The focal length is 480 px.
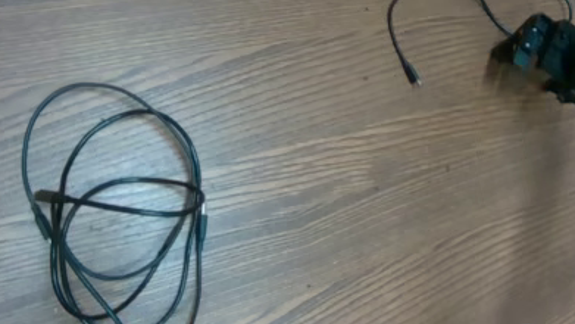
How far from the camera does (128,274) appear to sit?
1.515ft

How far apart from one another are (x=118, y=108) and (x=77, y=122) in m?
0.042

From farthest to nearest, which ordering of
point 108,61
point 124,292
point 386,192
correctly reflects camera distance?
point 386,192, point 108,61, point 124,292

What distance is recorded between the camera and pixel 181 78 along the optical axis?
0.522m

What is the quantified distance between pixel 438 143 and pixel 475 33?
0.183 m

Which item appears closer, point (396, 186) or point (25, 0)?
point (25, 0)

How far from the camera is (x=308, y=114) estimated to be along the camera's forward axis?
1.858 ft

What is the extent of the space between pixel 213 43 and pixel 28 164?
23.0 centimetres

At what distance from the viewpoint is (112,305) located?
1.481ft

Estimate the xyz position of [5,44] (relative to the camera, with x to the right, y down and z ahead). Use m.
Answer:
(-0.273, -0.113, 0.467)

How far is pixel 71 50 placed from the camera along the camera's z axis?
48.8 centimetres

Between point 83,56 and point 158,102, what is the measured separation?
8.6 cm

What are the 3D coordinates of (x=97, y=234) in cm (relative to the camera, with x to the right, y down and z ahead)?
(-18.4, 7.1, 46.0)

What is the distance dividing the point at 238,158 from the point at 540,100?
468mm

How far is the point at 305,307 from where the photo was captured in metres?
0.517

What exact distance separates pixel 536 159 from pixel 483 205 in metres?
0.123

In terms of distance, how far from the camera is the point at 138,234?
47.3 cm

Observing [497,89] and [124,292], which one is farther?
[497,89]

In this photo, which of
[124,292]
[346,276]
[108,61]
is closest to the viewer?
[124,292]

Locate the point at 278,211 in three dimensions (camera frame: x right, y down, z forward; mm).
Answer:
(-10, 55, 529)

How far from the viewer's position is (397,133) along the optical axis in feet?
1.982

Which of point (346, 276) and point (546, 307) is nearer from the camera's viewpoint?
point (346, 276)

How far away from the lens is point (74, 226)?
1.491 ft
